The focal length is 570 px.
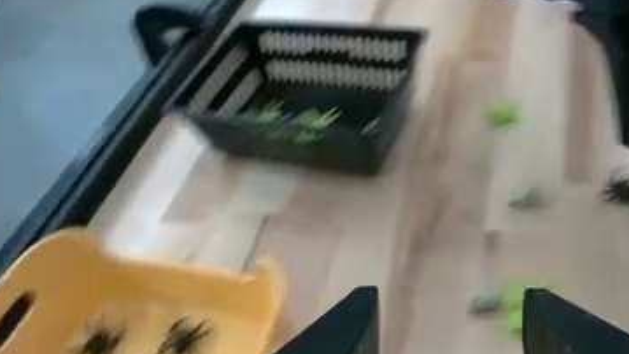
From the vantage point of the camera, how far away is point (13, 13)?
2.770 m

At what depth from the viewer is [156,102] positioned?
0.483 meters

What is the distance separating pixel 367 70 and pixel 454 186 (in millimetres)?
121

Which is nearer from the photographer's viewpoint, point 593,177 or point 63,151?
point 593,177

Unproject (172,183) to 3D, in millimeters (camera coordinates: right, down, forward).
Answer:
(-100, 5, 431)

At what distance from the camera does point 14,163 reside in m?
1.983

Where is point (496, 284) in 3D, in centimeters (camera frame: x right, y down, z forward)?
(10.2, 6.0, 30.5)

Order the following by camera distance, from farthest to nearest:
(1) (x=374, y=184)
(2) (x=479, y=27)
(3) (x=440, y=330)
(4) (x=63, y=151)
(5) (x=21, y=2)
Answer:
(5) (x=21, y=2) → (4) (x=63, y=151) → (2) (x=479, y=27) → (1) (x=374, y=184) → (3) (x=440, y=330)

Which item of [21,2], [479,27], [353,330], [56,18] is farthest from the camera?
[21,2]

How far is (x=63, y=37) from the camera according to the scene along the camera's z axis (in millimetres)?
2516

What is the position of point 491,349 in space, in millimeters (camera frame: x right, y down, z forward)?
(92, 89, 279)

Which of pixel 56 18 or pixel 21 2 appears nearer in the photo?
pixel 56 18

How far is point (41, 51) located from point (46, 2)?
42.0 centimetres

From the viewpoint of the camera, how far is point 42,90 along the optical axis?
2267mm

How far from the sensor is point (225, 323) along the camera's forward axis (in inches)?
12.85

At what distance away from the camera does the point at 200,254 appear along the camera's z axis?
37.5 centimetres

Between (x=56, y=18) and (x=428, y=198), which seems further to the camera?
(x=56, y=18)

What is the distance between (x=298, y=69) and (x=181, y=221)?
0.151 meters

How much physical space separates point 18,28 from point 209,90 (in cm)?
256.3

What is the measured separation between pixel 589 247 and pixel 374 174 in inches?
5.75

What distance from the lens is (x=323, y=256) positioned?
1.145 ft

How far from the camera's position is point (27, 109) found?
7.200 ft

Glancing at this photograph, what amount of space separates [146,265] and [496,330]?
19.5 centimetres
